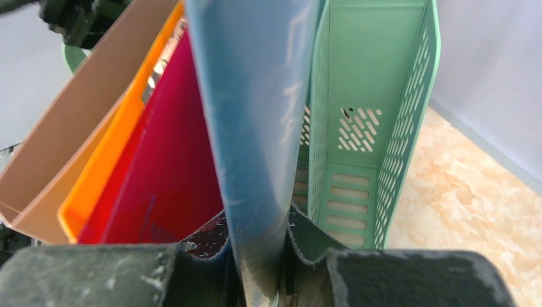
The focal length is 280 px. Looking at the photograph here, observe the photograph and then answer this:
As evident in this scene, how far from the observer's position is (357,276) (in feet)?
0.10

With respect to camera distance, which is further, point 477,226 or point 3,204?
point 477,226

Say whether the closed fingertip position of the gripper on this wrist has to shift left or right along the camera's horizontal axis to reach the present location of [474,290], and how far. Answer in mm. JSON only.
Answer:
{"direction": "right", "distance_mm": 27}

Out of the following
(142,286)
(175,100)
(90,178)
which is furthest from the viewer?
(175,100)

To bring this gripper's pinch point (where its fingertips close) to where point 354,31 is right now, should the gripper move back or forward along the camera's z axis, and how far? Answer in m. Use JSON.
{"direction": "forward", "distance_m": 0.105}

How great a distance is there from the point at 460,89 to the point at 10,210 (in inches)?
22.31

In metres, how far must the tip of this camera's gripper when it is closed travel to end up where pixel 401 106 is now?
0.21

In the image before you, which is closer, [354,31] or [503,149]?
[354,31]

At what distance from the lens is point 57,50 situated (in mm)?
507

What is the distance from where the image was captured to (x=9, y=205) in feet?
0.37

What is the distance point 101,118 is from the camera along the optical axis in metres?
0.15

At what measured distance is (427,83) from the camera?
0.638 feet

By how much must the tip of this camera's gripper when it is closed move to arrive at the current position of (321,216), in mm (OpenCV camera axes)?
(78, 68, 253)

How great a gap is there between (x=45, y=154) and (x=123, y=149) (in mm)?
56

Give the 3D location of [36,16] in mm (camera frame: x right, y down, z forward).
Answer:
(-394, -233, 460)

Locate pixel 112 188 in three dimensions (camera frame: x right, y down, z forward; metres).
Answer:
(-0.057, 0.012, 0.099)

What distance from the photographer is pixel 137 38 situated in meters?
0.18

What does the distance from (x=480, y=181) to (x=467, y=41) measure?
8.36 inches

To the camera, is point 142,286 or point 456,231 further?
point 456,231

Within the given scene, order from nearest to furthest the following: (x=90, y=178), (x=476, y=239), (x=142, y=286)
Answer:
(x=142, y=286), (x=90, y=178), (x=476, y=239)

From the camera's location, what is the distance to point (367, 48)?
0.27 meters

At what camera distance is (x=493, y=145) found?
43.8 cm

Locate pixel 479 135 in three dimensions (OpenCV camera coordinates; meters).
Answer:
(0.345, -0.033, 0.454)

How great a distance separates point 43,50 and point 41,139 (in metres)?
0.51

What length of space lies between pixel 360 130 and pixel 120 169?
1.046ft

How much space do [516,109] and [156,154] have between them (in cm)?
49.2

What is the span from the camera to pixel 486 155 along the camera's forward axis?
42.5 centimetres
